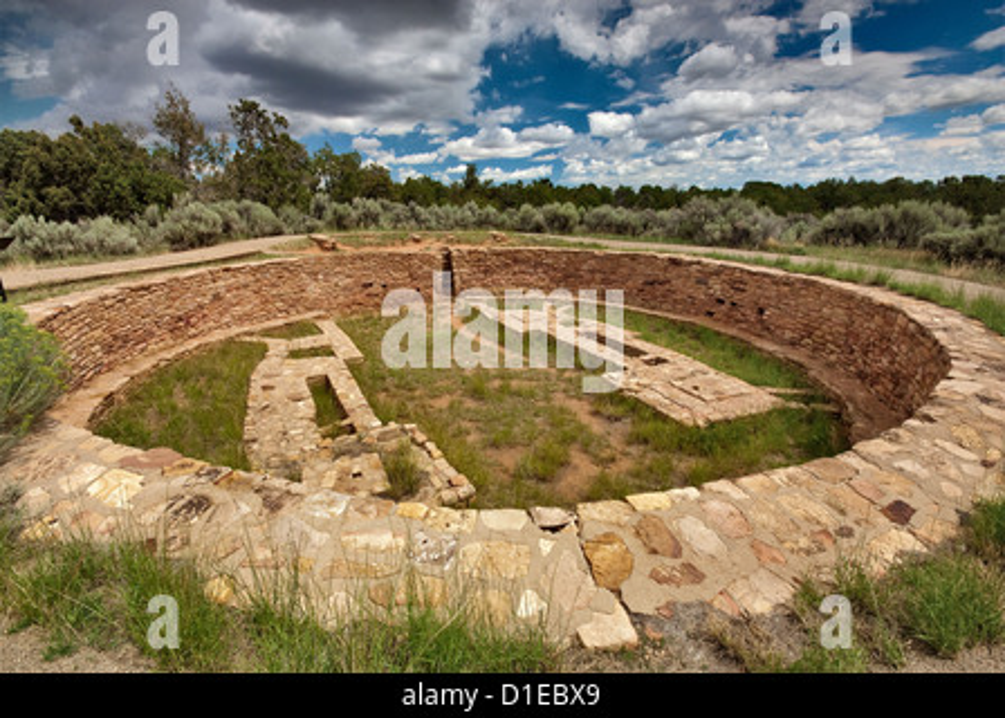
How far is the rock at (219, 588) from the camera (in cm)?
221.1
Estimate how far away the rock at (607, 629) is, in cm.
209.6
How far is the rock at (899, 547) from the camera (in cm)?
262.9
